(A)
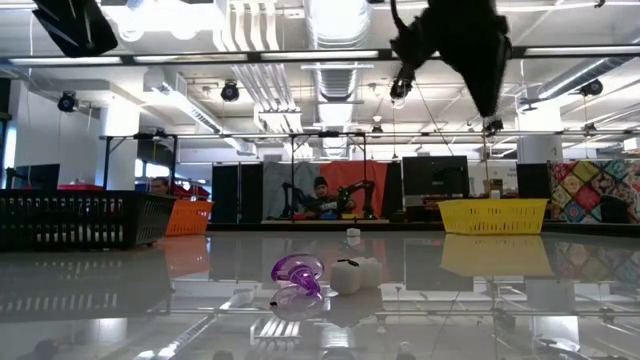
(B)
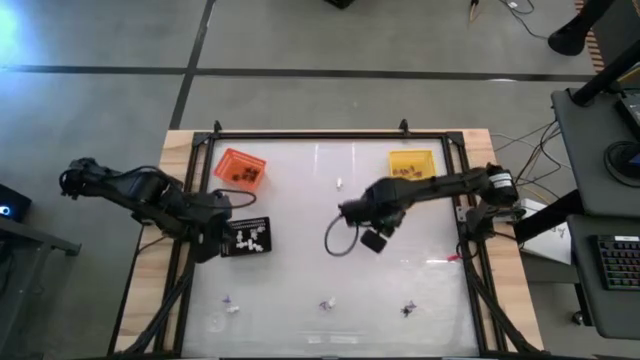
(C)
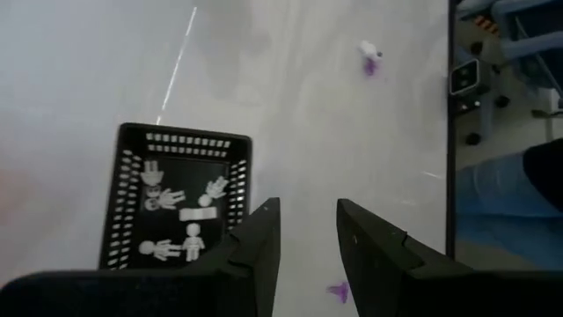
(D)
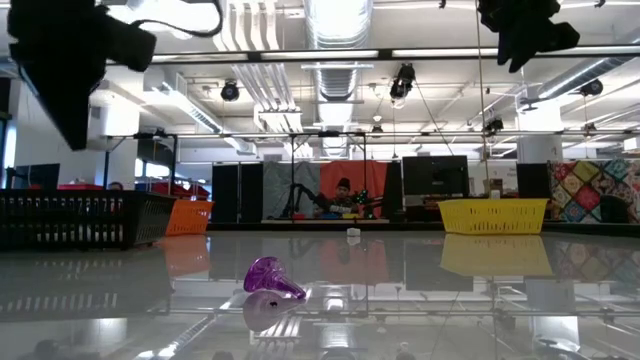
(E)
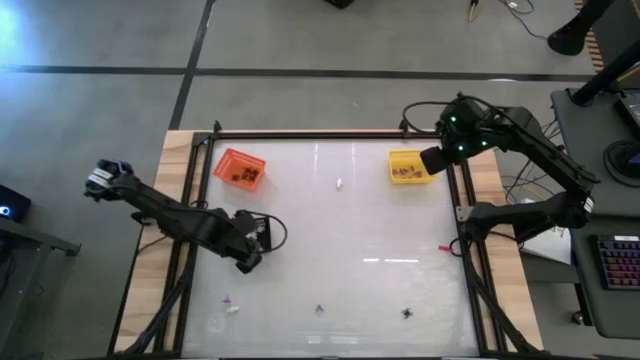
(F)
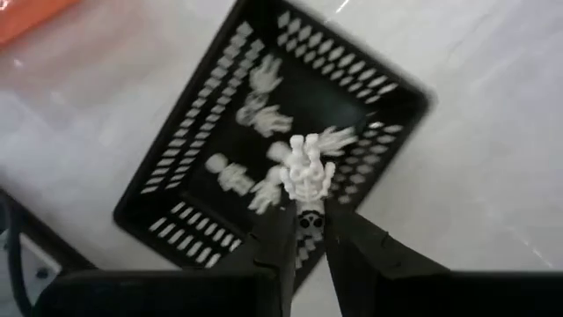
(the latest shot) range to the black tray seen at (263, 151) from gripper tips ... 3.8 inches
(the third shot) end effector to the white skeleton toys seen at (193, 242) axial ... 5.1 inches
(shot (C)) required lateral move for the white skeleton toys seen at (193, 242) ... left
